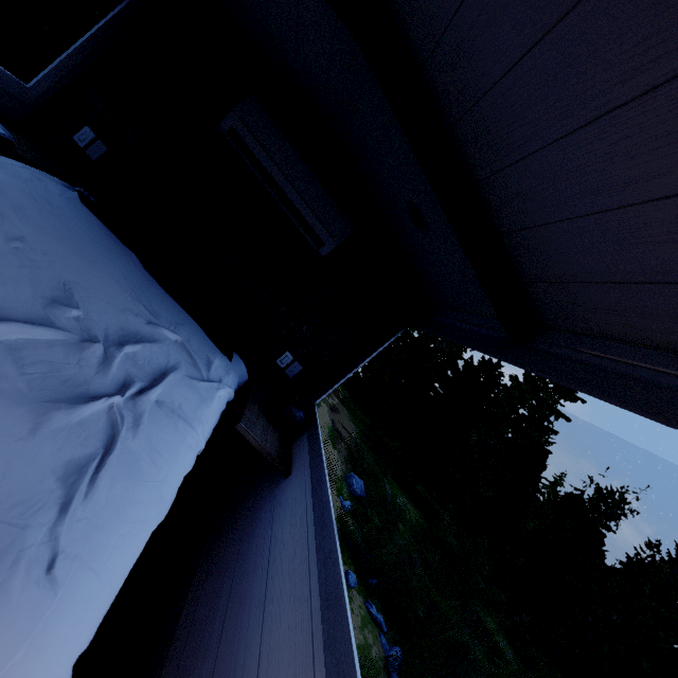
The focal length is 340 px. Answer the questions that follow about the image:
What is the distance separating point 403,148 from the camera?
1.66 metres

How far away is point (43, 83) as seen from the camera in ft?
7.02

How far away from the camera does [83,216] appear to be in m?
1.95

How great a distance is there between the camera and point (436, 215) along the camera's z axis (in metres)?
1.74

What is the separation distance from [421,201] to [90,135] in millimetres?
2307

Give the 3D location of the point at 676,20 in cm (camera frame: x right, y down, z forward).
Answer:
(58, -54, 58)

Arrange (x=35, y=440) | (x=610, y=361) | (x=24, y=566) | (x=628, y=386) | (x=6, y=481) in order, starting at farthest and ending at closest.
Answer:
(x=610, y=361), (x=628, y=386), (x=35, y=440), (x=6, y=481), (x=24, y=566)

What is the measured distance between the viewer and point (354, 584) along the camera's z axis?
9055mm

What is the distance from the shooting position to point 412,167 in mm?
1681

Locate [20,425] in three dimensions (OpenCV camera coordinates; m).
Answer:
(-0.74, 0.20, 0.78)

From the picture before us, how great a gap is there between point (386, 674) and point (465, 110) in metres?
10.6

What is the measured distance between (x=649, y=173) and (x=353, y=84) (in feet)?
4.87

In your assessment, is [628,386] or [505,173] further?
[505,173]

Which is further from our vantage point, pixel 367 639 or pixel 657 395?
pixel 367 639

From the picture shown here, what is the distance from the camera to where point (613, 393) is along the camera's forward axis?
0.98 metres

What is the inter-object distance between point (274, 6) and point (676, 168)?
1.94 meters

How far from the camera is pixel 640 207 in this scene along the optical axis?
0.81m

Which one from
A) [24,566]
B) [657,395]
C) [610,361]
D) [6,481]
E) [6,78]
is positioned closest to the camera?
[24,566]

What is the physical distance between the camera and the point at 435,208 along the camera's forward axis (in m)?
1.70

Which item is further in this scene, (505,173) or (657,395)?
(505,173)

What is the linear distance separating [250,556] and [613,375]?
165 cm

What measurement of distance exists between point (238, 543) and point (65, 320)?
1.34m

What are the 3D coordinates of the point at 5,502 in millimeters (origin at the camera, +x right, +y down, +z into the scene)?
(-647, 318, 658)
